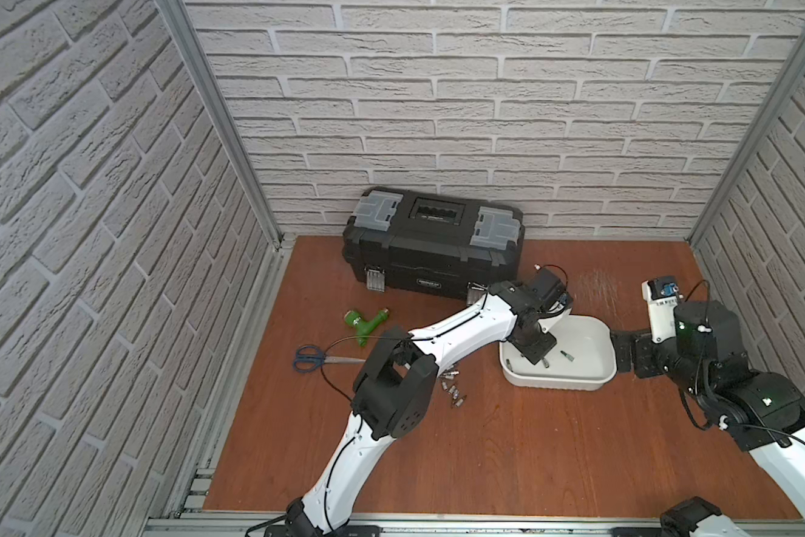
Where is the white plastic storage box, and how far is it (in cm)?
(583, 357), 98.4 cm
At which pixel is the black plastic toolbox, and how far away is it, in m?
(398, 241), 0.982 m
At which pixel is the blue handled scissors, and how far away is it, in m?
(308, 358), 0.987 m
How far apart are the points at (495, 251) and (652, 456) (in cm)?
51.6
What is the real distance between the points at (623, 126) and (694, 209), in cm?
35.2
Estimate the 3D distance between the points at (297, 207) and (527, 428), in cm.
81.5
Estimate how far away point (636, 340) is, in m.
0.631
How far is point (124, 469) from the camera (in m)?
0.721
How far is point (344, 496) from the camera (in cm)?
62.3
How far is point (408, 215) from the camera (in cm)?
102.6
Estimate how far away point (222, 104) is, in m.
0.946
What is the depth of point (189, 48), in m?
0.845
